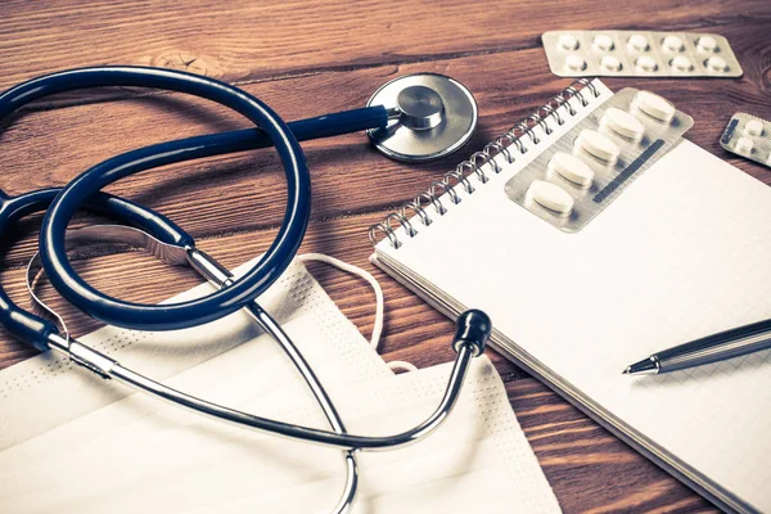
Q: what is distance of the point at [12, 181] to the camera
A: about 438 mm
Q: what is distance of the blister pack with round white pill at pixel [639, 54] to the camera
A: about 507 mm
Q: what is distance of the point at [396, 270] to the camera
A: about 421 mm
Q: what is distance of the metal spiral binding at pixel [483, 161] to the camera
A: about 458 mm
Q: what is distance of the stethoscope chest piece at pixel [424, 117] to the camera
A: about 460 mm
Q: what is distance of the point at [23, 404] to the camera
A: about 382 mm
